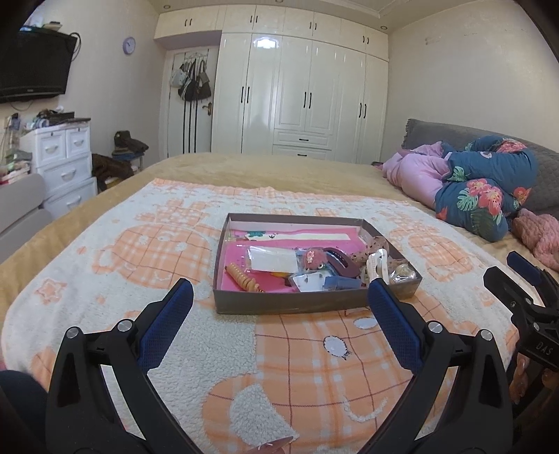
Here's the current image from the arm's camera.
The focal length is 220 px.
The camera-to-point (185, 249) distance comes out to thirty-four centimetres.
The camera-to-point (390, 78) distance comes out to two hundred twenty-five centimetres.
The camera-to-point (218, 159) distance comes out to one hundred thirty-four centimetres.
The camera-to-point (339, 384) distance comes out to sixteen centimetres.
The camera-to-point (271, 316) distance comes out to twenty-four centimetres.
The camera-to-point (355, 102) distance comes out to two hundred forty-six centimetres.
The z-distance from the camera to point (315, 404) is fourteen centimetres.
